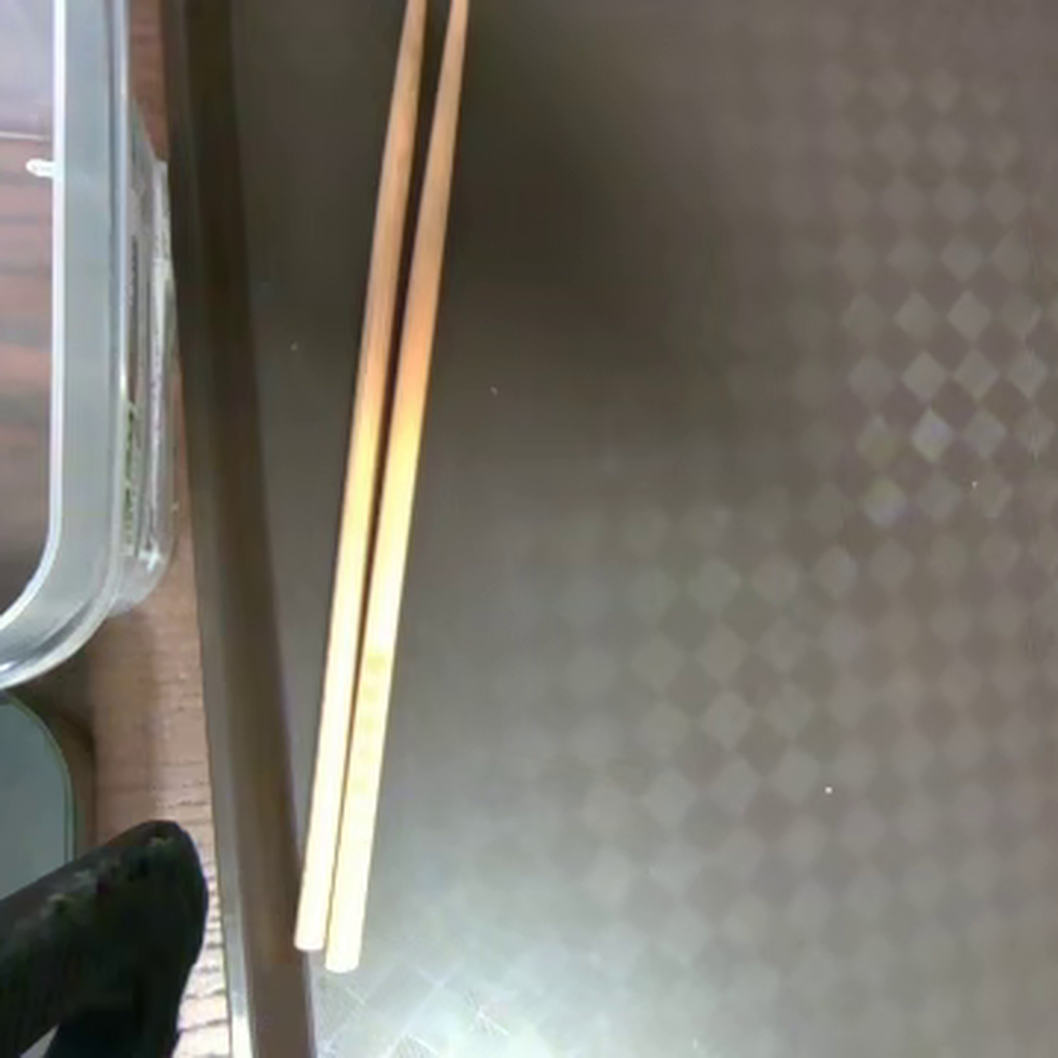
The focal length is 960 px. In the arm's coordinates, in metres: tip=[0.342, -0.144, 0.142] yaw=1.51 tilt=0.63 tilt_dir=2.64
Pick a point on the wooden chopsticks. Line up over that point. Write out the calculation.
Wooden chopsticks: at (398, 512)
Where the gripper would land: (474, 728)
Offset right in the picture ≈ -0.020 m
Offset up in the picture ≈ 0.051 m
Picture right, in the arm's axes = (cos(yaw), sin(yaw)) = (cos(1.51), sin(1.51)) = (0.061, 0.998)
Picture up, in the arm's axes = (-sin(yaw), cos(yaw)) = (-0.998, 0.061)
Move = offset right · picture right + offset up · picture up = -0.020 · (0.061, 0.998) + 0.051 · (-0.998, 0.061) = (-0.052, -0.017) m
New position = tip + move = (0.342, -0.144) + (-0.052, -0.017) = (0.290, -0.161) m
Length of the move = √((-0.052)² + (-0.017)²) = 0.055 m
Lined up before the move (within 0.02 m)? 0.055 ≥ 0.02, so no
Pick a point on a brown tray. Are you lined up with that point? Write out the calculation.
Brown tray: at (886, 442)
Where the gripper would land: (474, 728)
Offset right in the picture ≈ 0.114 m
Offset up in the picture ≈ 0.077 m
Picture right, in the arm's axes = (cos(yaw), sin(yaw)) = (cos(1.51), sin(1.51)) = (0.061, 0.998)
Picture up, in the arm's axes = (-sin(yaw), cos(yaw)) = (-0.998, 0.061)
Move = offset right · picture right + offset up · picture up = 0.114 · (0.061, 0.998) + 0.077 · (-0.998, 0.061) = (-0.070, 0.118) m
New position = tip + move = (0.342, -0.144) + (-0.070, 0.118) = (0.272, -0.026) m
Length of the move = √((-0.070)² + 0.118²) = 0.137 m
Lined up (within 0.02 m)? 0.137 ≥ 0.02, so no
